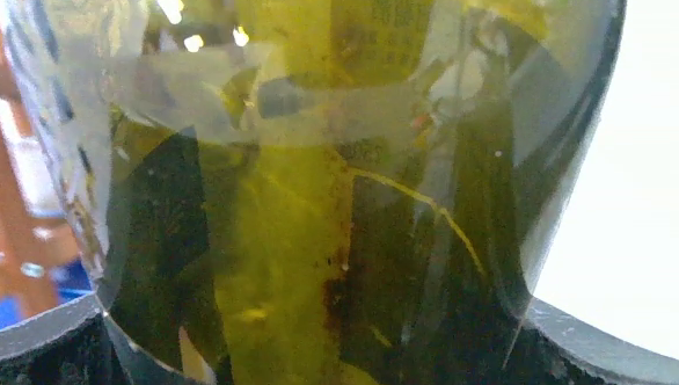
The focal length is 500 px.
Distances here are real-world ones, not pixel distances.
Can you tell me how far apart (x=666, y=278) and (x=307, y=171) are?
11.34 inches

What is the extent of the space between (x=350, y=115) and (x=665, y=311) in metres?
0.283

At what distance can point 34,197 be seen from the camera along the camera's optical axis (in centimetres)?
29.0

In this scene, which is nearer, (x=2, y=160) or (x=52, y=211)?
(x=2, y=160)

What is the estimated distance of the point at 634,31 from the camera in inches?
13.99

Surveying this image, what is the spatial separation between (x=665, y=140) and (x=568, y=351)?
0.965ft

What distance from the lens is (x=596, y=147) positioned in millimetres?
329

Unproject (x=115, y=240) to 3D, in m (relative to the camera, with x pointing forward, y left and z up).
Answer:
(0.074, 0.033, -0.007)

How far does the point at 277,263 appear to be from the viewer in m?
0.069

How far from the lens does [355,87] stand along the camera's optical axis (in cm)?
6.5

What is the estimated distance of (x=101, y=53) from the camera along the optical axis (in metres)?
0.068

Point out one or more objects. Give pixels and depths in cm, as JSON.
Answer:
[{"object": "wine bottle", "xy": [318, 154], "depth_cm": 6.6}]

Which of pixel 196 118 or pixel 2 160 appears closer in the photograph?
pixel 196 118

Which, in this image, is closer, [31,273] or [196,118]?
[196,118]

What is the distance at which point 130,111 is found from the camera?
0.068 metres

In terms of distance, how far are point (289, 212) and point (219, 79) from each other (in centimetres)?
1.9

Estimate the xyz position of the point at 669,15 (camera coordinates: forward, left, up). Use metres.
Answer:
(0.349, -0.232, 0.124)

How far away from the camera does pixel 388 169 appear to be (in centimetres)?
6.7
